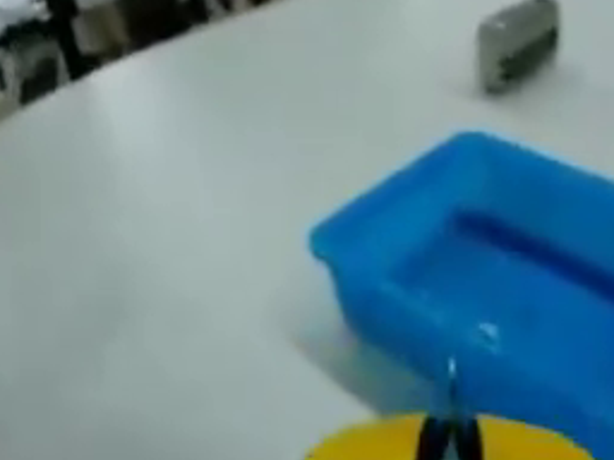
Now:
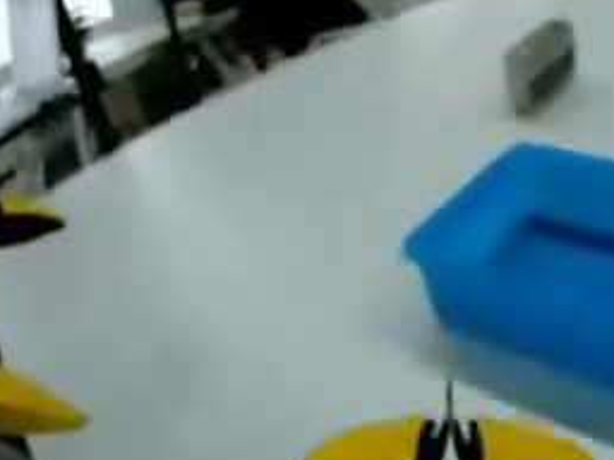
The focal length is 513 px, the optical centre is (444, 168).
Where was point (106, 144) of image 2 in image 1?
[73, 72]
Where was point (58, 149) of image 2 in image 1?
[34, 69]
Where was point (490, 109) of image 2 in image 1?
[455, 83]
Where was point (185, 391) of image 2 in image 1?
[83, 357]
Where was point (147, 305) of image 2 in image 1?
[66, 256]
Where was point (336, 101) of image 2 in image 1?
[302, 54]
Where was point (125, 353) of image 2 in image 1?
[36, 305]
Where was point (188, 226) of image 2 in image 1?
[122, 173]
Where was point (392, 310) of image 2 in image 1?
[301, 299]
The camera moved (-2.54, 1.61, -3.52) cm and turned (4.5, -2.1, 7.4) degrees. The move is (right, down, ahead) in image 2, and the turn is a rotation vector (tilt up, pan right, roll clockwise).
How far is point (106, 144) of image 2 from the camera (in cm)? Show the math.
Same point in image 1: (73, 72)
Lens distortion: too large to triangulate
Estimated depth: about 77.8 cm
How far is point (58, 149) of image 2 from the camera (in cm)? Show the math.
Same point in image 1: (34, 69)
Lens distortion: too large to triangulate
Estimated depth: about 152.1 cm
